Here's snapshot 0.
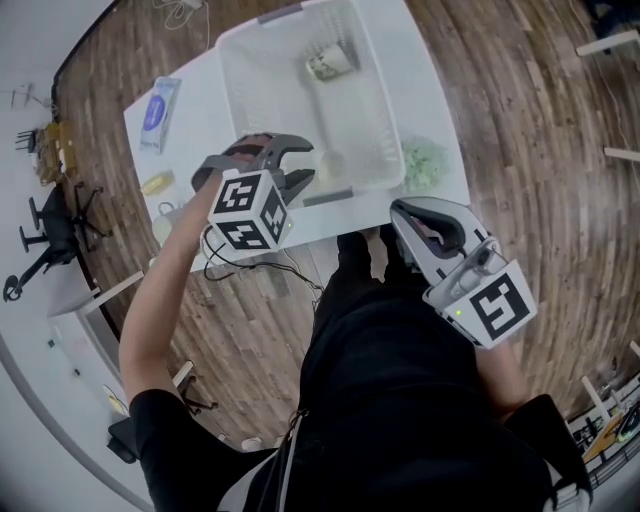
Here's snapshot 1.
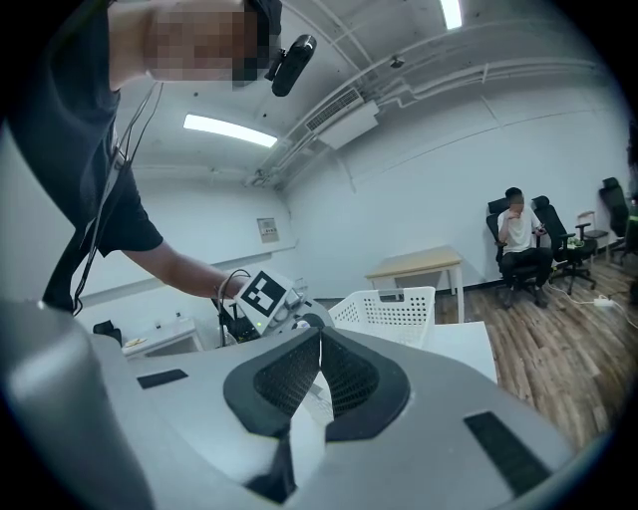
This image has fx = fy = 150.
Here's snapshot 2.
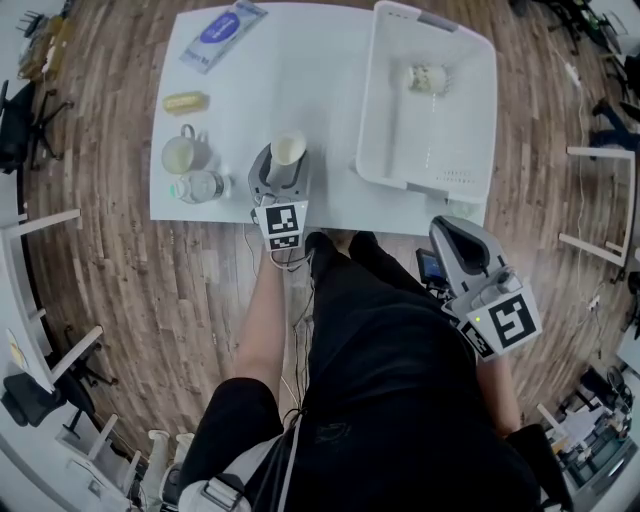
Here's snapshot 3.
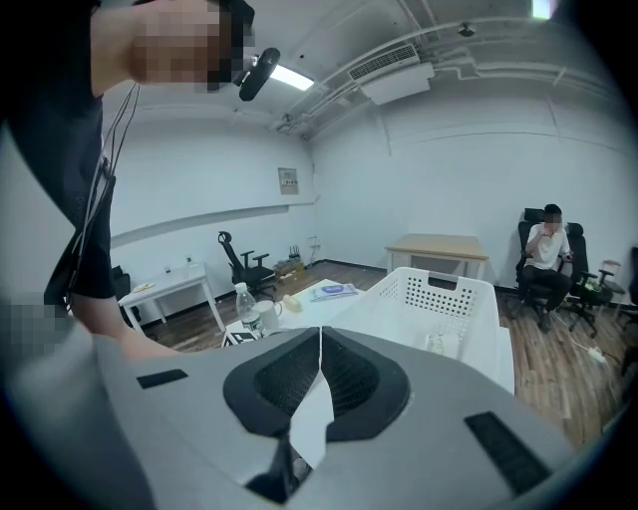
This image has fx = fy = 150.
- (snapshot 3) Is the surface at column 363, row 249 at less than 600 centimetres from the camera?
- Yes
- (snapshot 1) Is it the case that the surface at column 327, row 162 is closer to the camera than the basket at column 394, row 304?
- No
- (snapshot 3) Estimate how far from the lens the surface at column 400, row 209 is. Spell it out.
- Two hundred twenty-three centimetres
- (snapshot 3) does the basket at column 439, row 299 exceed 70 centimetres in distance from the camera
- No
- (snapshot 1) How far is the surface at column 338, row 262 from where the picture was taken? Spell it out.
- Three hundred eight centimetres
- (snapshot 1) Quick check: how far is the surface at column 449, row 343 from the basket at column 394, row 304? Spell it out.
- Twenty-four centimetres
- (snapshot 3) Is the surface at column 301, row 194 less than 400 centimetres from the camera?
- Yes
